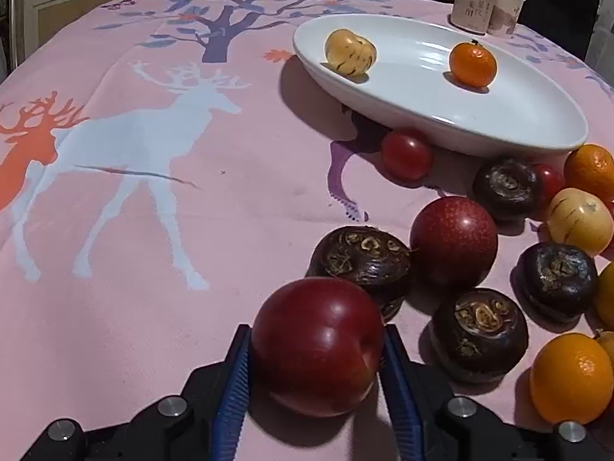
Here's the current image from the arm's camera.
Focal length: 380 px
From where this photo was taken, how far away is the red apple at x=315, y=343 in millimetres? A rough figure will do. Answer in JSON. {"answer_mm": 95}
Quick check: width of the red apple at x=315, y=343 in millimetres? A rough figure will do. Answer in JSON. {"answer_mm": 37}
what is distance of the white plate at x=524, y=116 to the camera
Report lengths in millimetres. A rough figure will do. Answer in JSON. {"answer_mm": 286}
